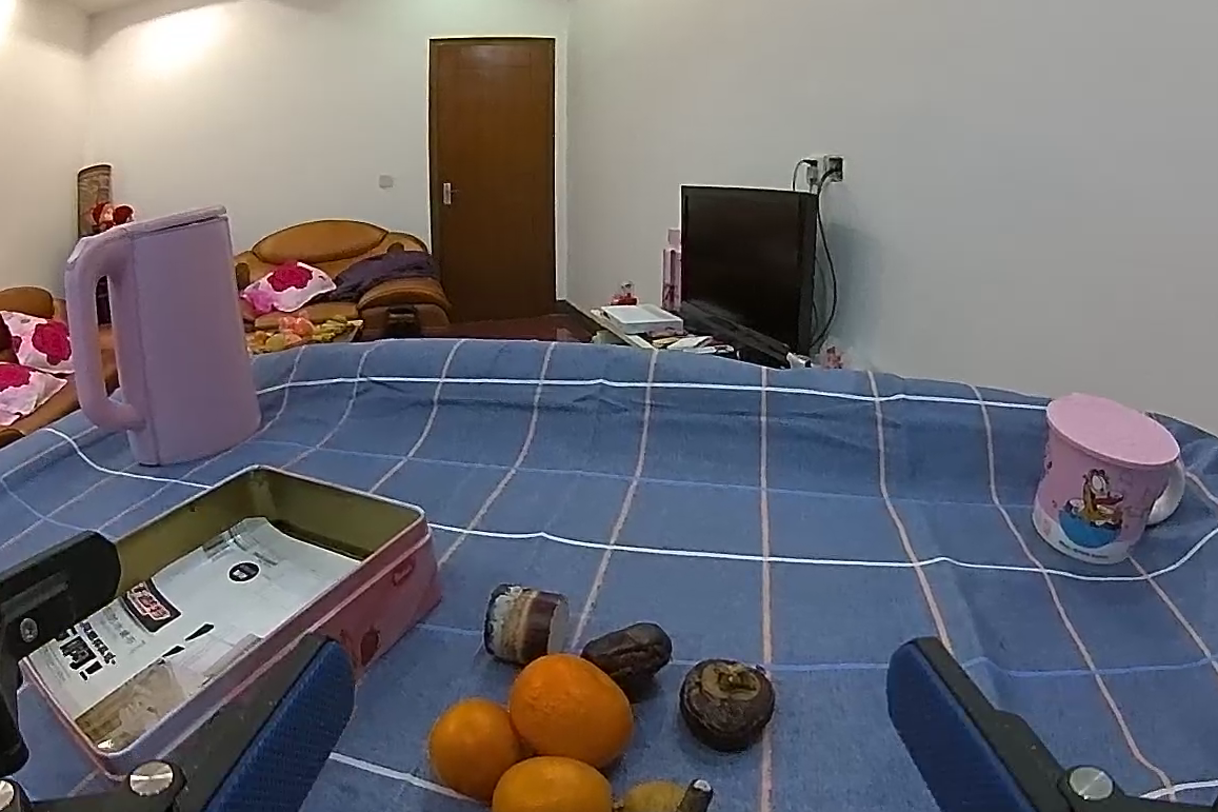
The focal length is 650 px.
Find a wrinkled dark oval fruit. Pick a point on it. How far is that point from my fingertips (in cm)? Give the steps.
Where the fingertips would meet: pixel (623, 631), depth ≈ 12.9 cm
Wrinkled dark oval fruit: pixel (630, 656), depth ≈ 24.7 cm
Ahead = object depth - fingertip depth = 24.7 - 12.9 = 11.8 cm
Right of the fingertips ≈ 0.4 cm
Down from the fingertips ≈ 4.4 cm
Total distance = √(ahead² + right² + down²) = √(11.8² + 0.4² + 4.4²) = 12.6 cm
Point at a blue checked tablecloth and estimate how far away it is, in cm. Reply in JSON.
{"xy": [822, 488], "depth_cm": 43.4}
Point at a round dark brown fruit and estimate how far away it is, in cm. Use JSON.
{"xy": [724, 704], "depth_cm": 23.1}
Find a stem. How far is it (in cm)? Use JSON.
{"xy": [694, 807], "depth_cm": 15.1}
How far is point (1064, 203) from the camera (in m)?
0.929
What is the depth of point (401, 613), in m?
0.288
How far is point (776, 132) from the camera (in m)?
1.822
